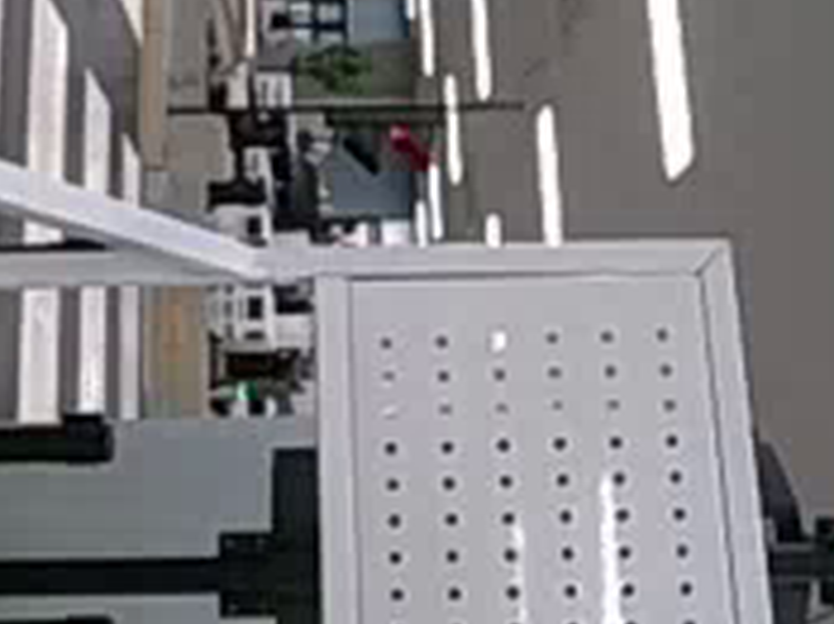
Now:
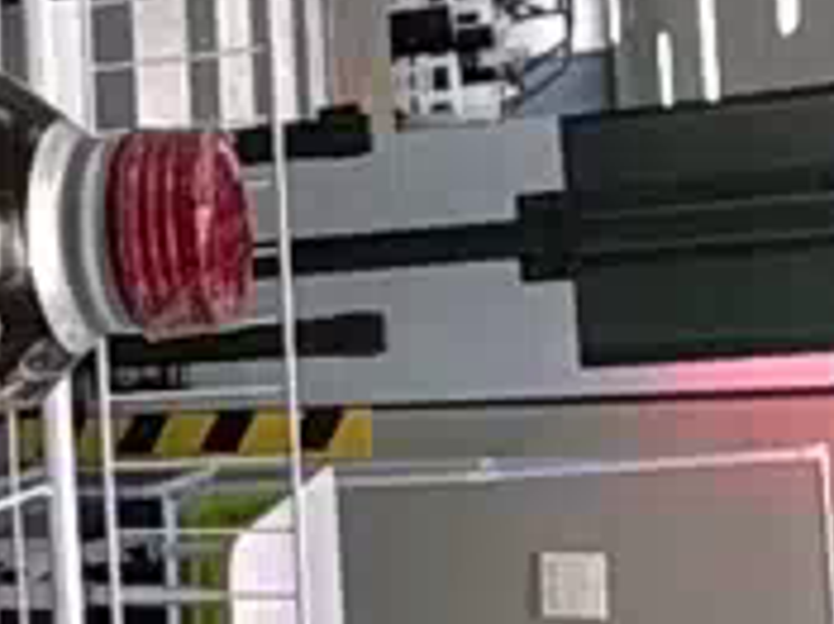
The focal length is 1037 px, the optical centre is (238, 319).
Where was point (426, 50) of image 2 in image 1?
hidden
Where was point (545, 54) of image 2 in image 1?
hidden
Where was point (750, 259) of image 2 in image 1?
hidden
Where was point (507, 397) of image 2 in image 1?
out of view
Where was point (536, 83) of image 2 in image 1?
hidden
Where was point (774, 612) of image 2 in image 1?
out of view
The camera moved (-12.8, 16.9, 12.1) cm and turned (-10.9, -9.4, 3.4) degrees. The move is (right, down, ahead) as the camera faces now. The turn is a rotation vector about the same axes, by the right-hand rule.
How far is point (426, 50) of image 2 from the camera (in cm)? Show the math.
Same point in image 1: hidden, so can't triangulate
Estimated depth ≈ 908.0 cm
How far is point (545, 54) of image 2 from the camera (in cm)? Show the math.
Same point in image 1: hidden, so can't triangulate
Estimated depth ≈ 886.4 cm
